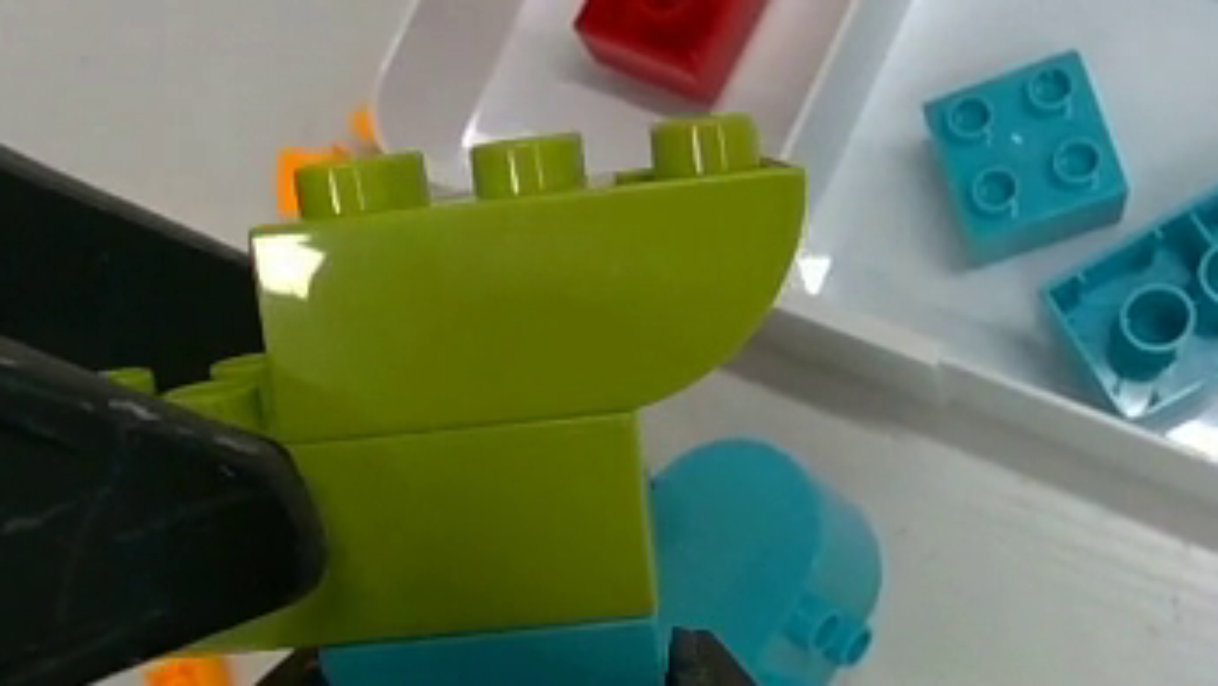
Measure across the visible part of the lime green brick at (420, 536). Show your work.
Physical size ≈ 1.8 cm
Edge pixels: (412, 437), (429, 635)
Size in pixels = √((429 − 412)² + (635 − 437)²) = 199 px
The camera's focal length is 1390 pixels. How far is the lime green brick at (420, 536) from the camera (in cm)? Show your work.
Distance from the camera = focal length × physical size / size in pixels = 1390 × 1.8 / 199 = 12.6 cm
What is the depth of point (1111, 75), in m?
0.286
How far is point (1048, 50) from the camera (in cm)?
29.1
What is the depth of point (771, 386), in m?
0.303
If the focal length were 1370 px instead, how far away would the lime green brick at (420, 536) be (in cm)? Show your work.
Distance from the camera = focal length × physical size / size in pixels = 1370 × 1.8 / 199 = 12.4 cm
